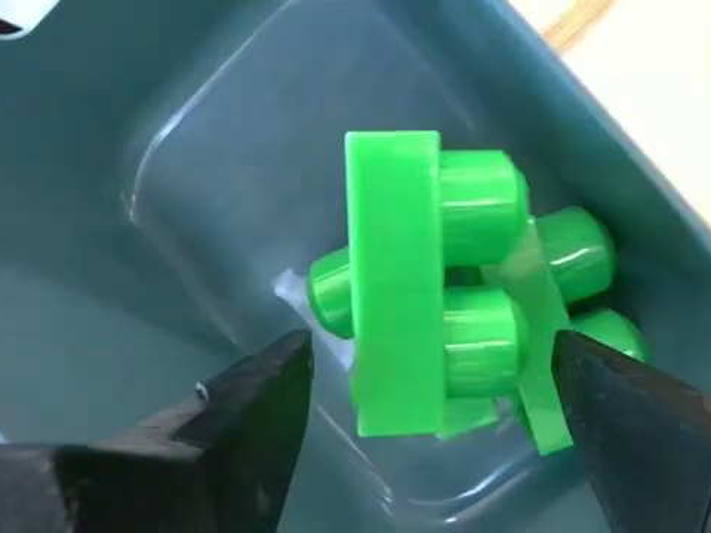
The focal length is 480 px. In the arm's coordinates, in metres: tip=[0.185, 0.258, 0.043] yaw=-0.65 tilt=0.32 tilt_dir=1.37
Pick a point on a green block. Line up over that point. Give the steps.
Green block: at (396, 282)
Spot straight below the gripper: (443, 354)
Offset right in the image ≈ -0.010 m
Offset up in the image ≈ 0.018 m
Image right, in the arm's axes = (cos(yaw), sin(yaw)) = (cos(-0.65), sin(-0.65)) = (0.796, -0.605)
Image up, in the arm's axes = (-sin(yaw), cos(yaw)) = (0.605, 0.796)
Move = offset right × image right + offset up × image up = -0.010 × (0.796, -0.605) + 0.018 × (0.605, 0.796) = (0.003, 0.020) m
New position = tip + move = (0.185, 0.258) + (0.003, 0.020) = (0.188, 0.278) m
Distance to move = √(0.003² + 0.020²) = 0.02022 m
Lined up already (within 0.02 m)? 0.02022 ≥ 0.02, so no
